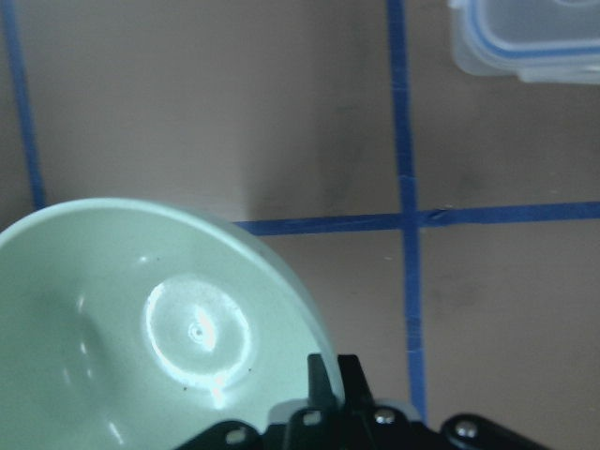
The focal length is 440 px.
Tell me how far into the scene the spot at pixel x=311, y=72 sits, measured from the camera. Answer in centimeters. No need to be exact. 27 centimeters
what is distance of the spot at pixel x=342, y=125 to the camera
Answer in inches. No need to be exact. 11 inches
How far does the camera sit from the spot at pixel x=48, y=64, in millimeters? 289 millimeters
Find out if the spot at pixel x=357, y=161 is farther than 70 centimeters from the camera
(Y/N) N
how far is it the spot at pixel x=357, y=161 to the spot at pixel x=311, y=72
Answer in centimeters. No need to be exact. 6 centimeters
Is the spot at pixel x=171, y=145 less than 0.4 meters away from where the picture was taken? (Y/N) Y
